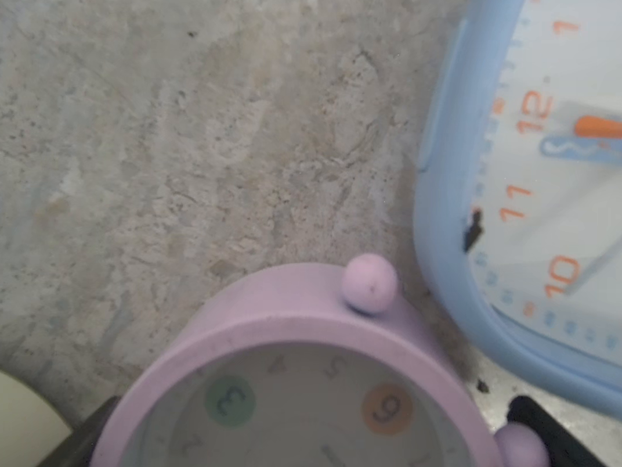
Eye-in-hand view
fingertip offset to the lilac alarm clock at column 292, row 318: left 0.7 centimeters, up 3.8 centimeters and back 1.0 centimeters
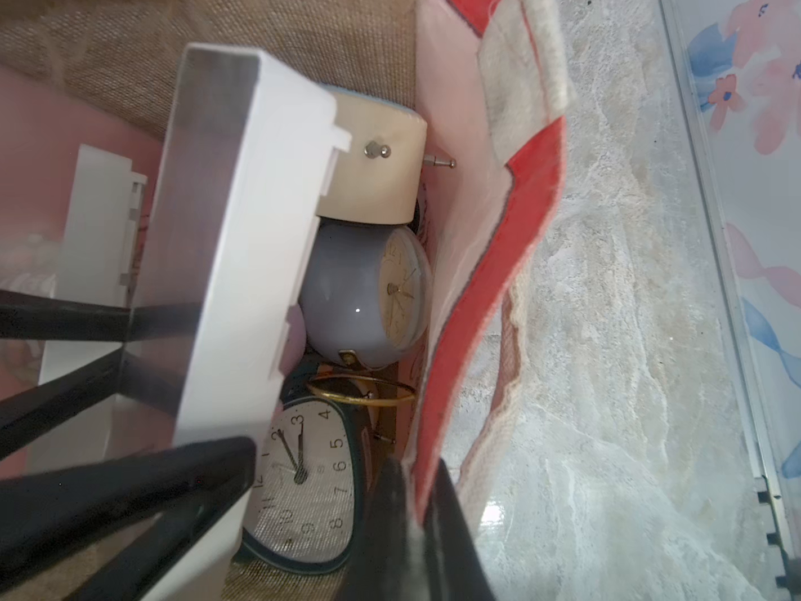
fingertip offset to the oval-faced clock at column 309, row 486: left 6.8 centimeters, down 11.2 centimeters and forward 7.5 centimeters
